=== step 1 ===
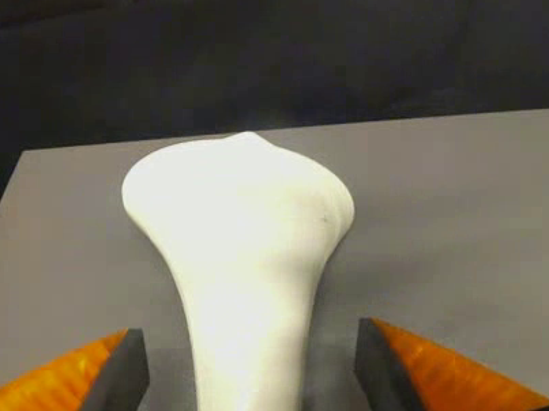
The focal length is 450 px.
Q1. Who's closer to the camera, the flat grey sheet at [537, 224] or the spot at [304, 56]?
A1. the flat grey sheet at [537, 224]

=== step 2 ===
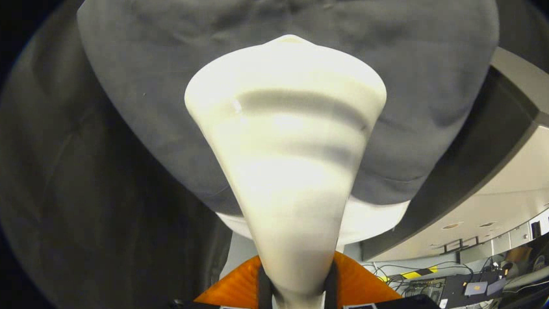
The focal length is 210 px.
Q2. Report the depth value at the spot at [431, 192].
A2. 0.243m

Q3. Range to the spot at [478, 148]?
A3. 0.137m

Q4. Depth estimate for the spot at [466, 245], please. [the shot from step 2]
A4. 0.408m

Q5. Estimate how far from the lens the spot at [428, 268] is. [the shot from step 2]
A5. 0.689m

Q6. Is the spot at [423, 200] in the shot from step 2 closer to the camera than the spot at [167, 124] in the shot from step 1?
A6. yes

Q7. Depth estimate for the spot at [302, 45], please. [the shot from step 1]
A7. 0.765m

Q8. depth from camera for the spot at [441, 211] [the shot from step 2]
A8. 0.220m

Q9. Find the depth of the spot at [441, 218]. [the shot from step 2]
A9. 0.234m

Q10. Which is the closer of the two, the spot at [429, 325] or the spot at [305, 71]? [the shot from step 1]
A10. the spot at [429, 325]

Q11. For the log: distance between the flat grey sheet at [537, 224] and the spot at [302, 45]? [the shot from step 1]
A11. 0.620m

